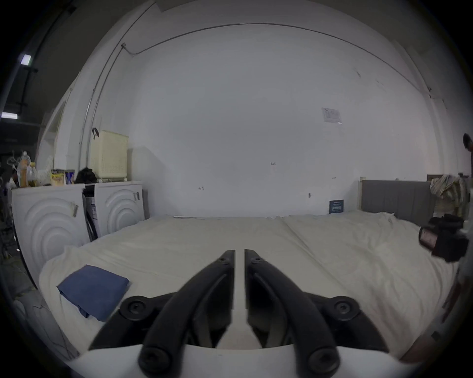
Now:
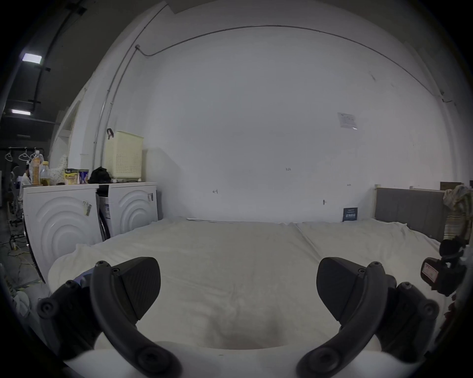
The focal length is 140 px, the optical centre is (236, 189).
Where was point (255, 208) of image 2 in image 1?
[241, 203]
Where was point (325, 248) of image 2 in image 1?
[312, 239]
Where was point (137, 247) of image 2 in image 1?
[125, 246]
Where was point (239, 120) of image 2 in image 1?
[223, 116]
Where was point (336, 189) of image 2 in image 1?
[321, 182]
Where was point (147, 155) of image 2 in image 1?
[132, 154]
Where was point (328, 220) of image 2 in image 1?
[314, 213]
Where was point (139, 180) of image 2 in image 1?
[125, 179]
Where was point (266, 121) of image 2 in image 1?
[251, 117]
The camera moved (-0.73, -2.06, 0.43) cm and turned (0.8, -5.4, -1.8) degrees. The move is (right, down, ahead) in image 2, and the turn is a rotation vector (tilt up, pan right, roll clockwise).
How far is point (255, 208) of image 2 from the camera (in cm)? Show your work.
In image 1: (241, 203)
Lens distortion: small
With the camera's turn undone = (241, 203) rotated by (-0.8, 5.4, 1.8) degrees = (254, 205)
Parallax in y = 205 - 208 = -3 px, too small to triangulate
Estimated depth ≈ 120.5 cm
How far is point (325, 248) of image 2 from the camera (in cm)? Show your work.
In image 1: (312, 239)
Lens distortion: too large to triangulate
Estimated depth ≈ 58.2 cm
